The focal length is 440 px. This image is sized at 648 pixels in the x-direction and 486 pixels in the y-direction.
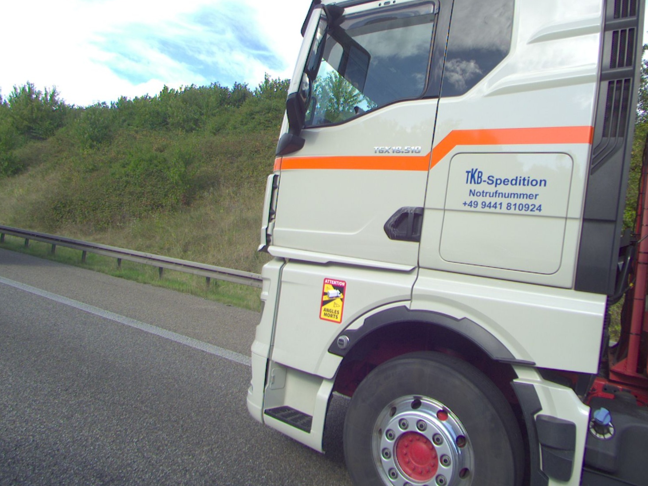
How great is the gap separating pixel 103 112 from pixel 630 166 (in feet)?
137

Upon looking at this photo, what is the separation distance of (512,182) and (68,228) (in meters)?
23.9

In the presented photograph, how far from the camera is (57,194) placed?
992 inches

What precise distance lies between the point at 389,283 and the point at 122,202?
2317cm

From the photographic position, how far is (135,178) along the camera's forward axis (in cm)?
2379

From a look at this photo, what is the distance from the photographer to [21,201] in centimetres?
2944

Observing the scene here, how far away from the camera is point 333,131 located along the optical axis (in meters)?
2.80

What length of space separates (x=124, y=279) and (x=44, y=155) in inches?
1323

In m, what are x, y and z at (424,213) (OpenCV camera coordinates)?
(0.56, -0.16, 2.39)

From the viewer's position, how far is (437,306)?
7.54 ft

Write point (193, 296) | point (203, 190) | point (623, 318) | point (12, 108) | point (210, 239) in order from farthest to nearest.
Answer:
point (12, 108) > point (203, 190) > point (210, 239) > point (193, 296) > point (623, 318)

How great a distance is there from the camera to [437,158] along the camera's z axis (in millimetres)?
2382

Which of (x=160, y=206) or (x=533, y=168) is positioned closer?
(x=533, y=168)

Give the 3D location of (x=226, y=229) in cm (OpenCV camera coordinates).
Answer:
(-407, -52, 1877)

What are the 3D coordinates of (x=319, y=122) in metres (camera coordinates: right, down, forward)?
(-0.02, -0.75, 2.84)

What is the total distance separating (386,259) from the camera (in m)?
2.52

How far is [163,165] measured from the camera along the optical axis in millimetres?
24994

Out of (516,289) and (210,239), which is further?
(210,239)

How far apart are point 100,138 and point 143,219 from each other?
19.2m

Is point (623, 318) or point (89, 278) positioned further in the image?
point (89, 278)

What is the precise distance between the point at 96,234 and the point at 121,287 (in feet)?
40.7

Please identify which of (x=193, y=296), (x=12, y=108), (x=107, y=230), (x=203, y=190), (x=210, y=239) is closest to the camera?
(x=193, y=296)

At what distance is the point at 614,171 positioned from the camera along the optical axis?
1.91m
